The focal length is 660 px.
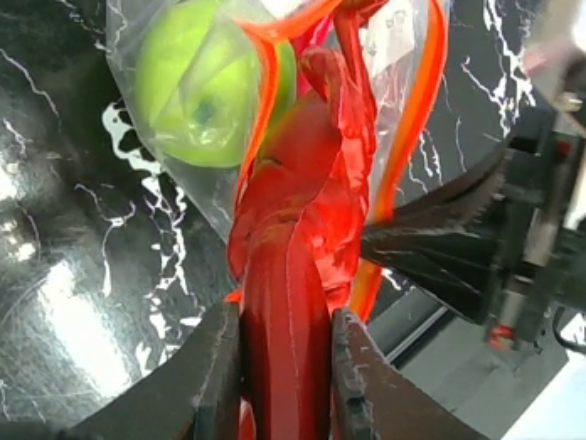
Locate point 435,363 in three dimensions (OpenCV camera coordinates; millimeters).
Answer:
(105, 106, 481)

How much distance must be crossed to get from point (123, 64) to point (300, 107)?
180 millimetres

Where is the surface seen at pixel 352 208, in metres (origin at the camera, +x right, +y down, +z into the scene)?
(0.016, -0.003, 0.170)

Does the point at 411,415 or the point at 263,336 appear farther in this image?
the point at 263,336

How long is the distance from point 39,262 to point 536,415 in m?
0.43

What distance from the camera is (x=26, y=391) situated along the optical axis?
0.32 metres

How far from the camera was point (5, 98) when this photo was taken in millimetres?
311

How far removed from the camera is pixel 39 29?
0.32 m

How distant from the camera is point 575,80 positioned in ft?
0.67

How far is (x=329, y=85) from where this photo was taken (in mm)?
186

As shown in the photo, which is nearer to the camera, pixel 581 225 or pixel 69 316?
pixel 581 225

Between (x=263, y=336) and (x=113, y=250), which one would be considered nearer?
(x=263, y=336)

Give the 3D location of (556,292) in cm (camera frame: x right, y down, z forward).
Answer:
(10.5, 2.9, 26.0)

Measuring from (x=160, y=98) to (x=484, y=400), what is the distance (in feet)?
1.16

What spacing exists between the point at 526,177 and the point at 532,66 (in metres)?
0.05

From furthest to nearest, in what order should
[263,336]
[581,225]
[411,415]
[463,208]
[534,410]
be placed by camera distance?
[534,410]
[463,208]
[581,225]
[263,336]
[411,415]

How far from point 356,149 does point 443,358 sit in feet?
1.13

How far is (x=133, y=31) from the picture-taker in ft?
1.12

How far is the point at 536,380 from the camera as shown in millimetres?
548

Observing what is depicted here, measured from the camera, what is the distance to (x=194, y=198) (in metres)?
0.36

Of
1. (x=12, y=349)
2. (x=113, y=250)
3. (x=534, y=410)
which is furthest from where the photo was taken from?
(x=534, y=410)

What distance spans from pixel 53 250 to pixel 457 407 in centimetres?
32.4

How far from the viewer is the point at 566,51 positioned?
0.20 metres
